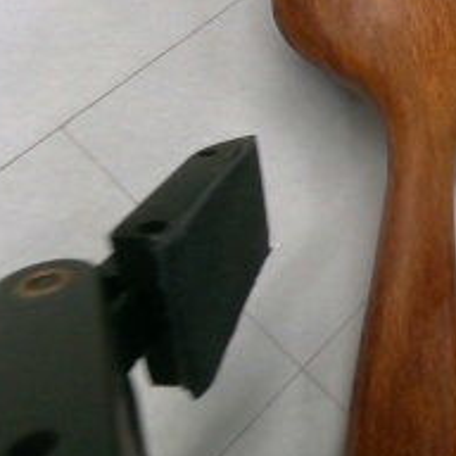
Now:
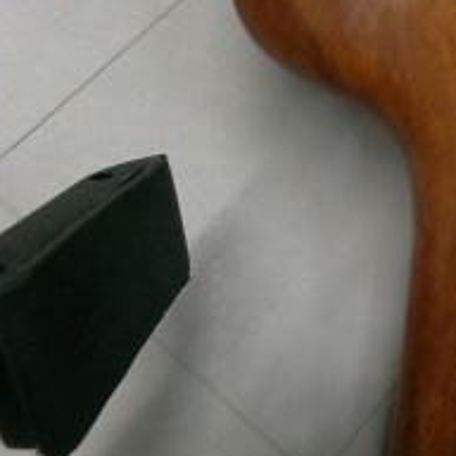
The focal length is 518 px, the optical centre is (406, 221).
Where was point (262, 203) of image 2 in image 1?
[274, 161]
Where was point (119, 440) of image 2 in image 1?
hidden
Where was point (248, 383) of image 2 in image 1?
[255, 291]
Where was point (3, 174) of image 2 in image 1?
[80, 125]
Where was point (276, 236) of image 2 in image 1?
[283, 186]
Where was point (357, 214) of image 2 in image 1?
[345, 175]
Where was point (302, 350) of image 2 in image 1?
[298, 270]
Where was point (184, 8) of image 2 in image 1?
[224, 17]
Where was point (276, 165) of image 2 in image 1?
[287, 135]
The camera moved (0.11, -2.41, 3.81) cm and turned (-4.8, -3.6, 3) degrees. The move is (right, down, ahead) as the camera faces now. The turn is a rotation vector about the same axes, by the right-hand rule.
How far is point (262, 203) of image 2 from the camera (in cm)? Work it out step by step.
Same point in image 1: (274, 161)
Lens distortion: small
Corrected for the turn = (274, 161) rotated by (4.8, 3.6, -3) degrees = (303, 124)
Disparity in y = 124 − 203 = -79 px
Pixels from centre = 124 − 221 = -97 px
Depth = (focal length × move down − pixels from centre × move ahead) / disparity = (518 × (-2.41) − (-97) × 3.81) / (-79) = (-1248.38 − (-369.57)) / (-79) = -878.81 / (-79) = 11.1 cm
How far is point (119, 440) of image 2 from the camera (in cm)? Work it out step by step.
Same point in image 1: hidden, so can't triangulate
Depth ≈ 10.1 cm
